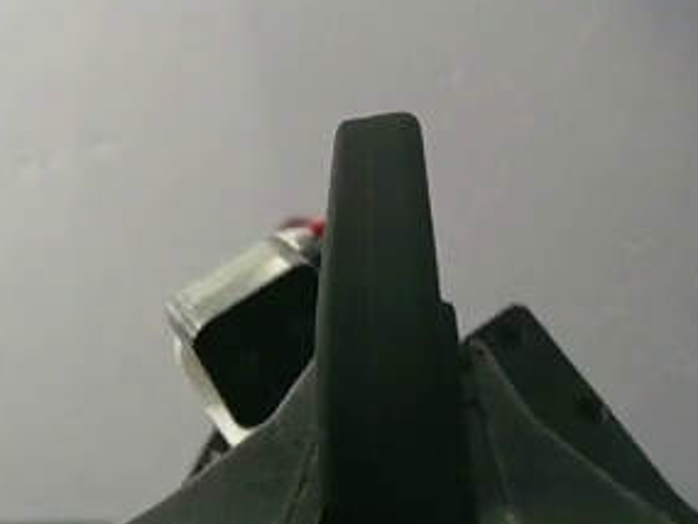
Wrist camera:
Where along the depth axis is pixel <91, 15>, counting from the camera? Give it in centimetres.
I'd say 84.3 centimetres.

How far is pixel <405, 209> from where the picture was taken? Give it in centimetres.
It's roughly 11.4 centimetres from the lens.

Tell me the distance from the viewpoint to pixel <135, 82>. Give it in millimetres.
Estimated at 843 millimetres.

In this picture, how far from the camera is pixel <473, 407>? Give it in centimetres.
Its depth is about 11.5 centimetres.

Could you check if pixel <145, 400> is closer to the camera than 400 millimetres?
No

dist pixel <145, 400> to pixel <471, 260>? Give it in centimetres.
31.1 centimetres or so.

